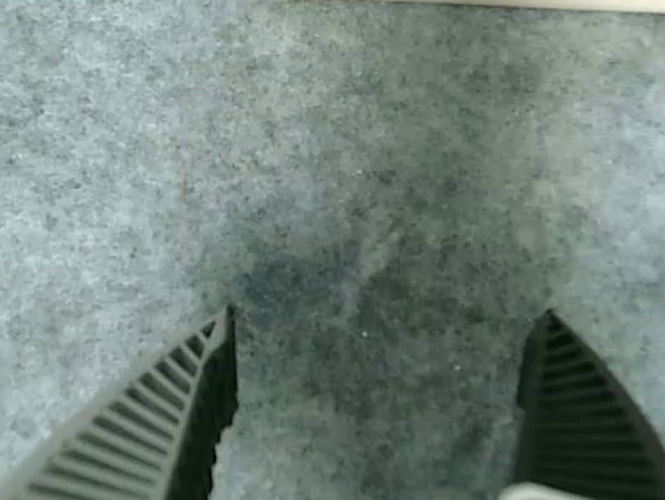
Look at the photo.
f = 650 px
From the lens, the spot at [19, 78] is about 12.6cm away.
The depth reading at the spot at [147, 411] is 9.5cm.
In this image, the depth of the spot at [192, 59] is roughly 12.9cm.
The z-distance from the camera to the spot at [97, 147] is 12.8cm.
